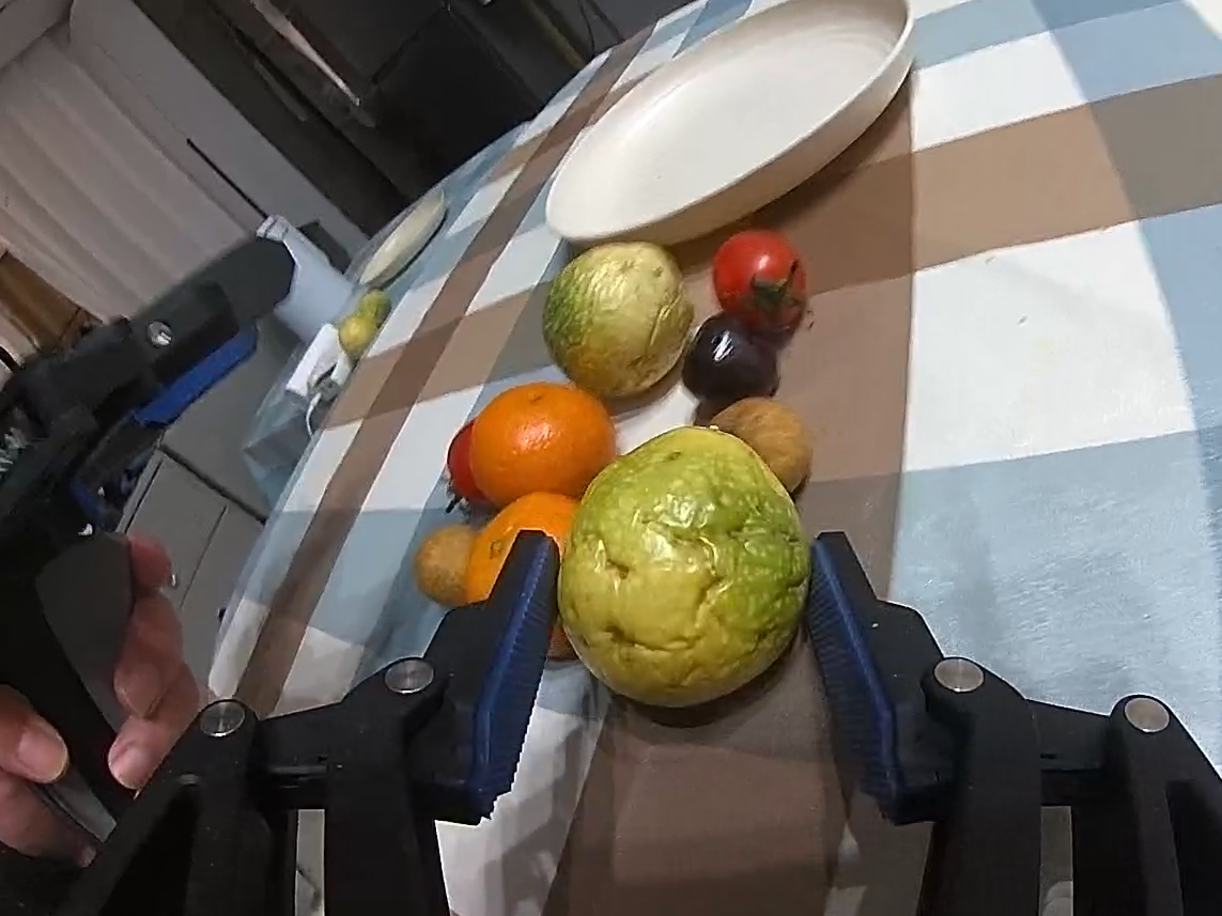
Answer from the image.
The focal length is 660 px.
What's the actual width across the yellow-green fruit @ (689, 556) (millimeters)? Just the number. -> 47
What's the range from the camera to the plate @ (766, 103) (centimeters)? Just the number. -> 29.7
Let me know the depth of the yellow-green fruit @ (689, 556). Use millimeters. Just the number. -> 105
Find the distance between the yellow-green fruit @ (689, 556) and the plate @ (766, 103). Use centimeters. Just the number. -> 25.8
